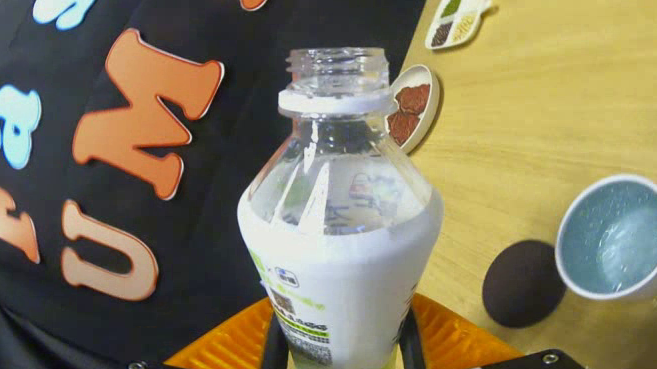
From the lens, point x=355, y=177 is about 3 in away.
The camera is separated from point x=112, y=200 by 23 in.
Looking through the camera, the cup at x=615, y=237 is about 7 in away.
The actual distance between point x=355, y=177 and point x=452, y=298 is close to 12 in.
In camera coordinates, point x=302, y=356 has a depth of 4 in.
Straight-line distance, point x=302, y=356 to the uncapped bottle at x=338, y=234: 3 in.
From the lens, point x=114, y=17 is about 20 in away.
